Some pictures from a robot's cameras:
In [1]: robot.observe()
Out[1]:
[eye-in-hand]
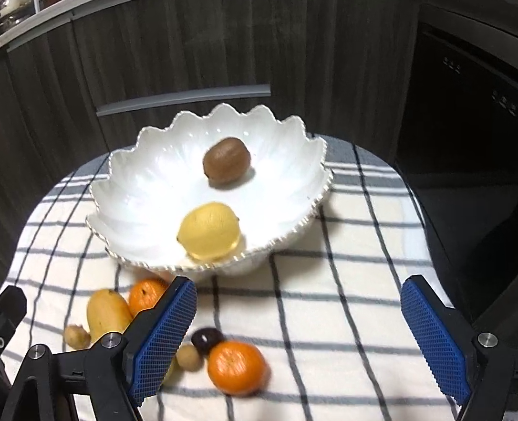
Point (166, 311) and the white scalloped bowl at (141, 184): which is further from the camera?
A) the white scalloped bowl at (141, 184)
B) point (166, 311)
A

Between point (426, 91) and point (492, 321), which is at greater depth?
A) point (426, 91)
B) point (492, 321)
A

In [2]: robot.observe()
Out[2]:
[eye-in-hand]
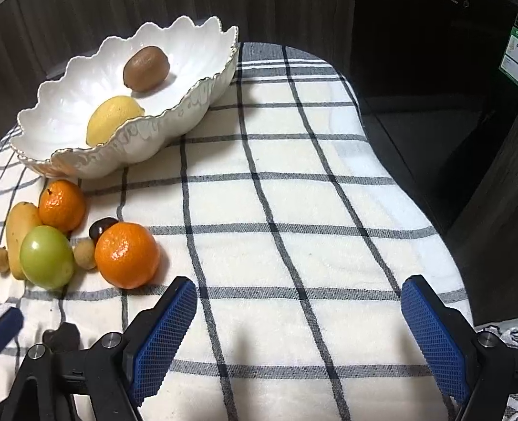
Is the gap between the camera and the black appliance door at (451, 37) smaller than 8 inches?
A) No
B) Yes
A

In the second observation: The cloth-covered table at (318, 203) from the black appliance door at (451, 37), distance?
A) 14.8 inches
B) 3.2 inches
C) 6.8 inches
A

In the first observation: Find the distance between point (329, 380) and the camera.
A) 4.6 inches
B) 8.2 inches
B

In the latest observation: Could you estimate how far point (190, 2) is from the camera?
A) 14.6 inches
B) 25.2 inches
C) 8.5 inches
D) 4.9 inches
B

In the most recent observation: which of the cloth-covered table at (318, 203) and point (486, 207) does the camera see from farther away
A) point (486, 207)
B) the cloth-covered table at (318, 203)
A

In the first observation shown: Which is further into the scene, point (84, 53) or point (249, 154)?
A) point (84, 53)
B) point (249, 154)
A

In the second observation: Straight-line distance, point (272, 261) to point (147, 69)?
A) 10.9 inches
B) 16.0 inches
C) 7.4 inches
A

